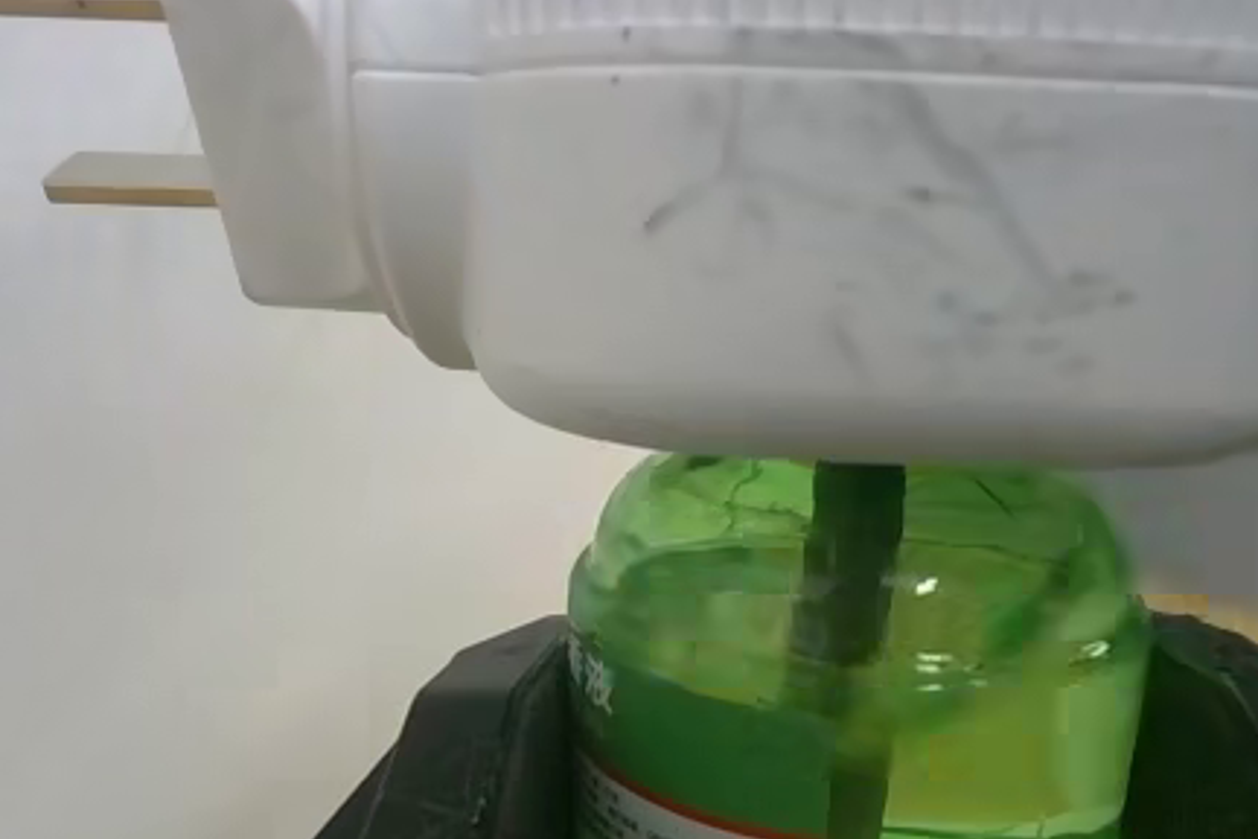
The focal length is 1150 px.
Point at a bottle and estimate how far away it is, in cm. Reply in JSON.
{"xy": [863, 677], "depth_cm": 6.9}
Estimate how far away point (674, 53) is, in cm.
5.2
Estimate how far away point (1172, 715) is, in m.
0.081
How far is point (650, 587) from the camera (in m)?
0.076
